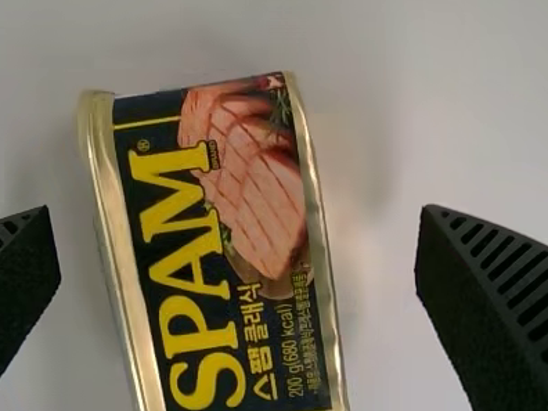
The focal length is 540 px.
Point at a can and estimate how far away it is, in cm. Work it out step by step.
Location: (209, 223)
Endpoints: (108, 287), (327, 246)
Span in the image = sqrt((327 - 108)^2 + (287 - 246)^2) = 223 px
True span ≈ 5.2 cm
Distance = focal length * true span / span in the image = 540 * 5.2 / 223 = 12.6 cm
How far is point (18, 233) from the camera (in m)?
0.12
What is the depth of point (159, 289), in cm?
12.5
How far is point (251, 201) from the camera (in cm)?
12.3
